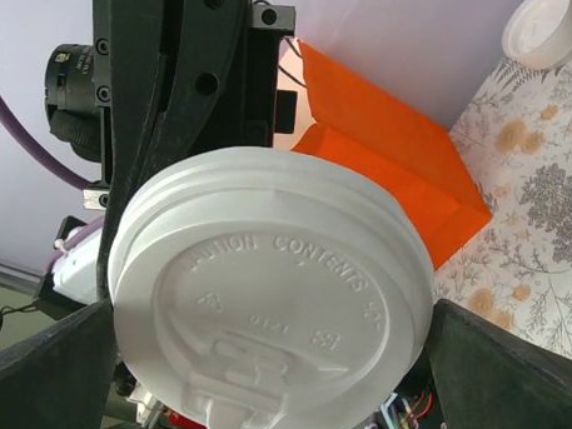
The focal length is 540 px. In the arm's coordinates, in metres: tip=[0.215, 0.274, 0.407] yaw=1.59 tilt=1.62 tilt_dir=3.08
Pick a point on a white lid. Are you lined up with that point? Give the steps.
White lid: pixel (270, 274)
Going straight down, the gripper lands at: (271, 306)
Gap right in the image ~ 0.018 m
Gap up in the image ~ -0.007 m (measured parallel to the ground, though from here the point appears above the landing spot)
Image right, in the arm's axes = (cos(yaw), sin(yaw)) = (cos(1.59), sin(1.59)) = (-0.019, 1.000)
Image up, in the arm's axes = (-sin(yaw), cos(yaw)) = (-1.000, -0.019)
Move = gap right * image right + gap up * image up = 0.018 * (-0.019, 1.000) + (-0.007) * (-1.000, -0.019) = (0.007, 0.018) m
Target = tip + move = (0.215, 0.274) + (0.007, 0.018) = (0.222, 0.292) m
Distance to move = sqrt(0.007**2 + 0.018**2) = 0.019 m
Lined up (within 0.02 m)? 0.019 < 0.02, so yes
